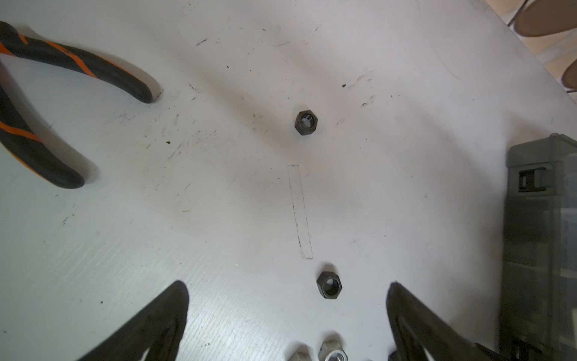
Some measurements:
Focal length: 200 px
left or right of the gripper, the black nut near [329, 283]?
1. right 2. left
1
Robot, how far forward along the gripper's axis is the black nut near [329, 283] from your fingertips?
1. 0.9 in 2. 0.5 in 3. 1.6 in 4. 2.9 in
4
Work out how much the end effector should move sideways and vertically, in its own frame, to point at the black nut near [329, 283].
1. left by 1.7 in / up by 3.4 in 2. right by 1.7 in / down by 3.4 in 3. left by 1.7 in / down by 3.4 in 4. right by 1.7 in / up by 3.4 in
2
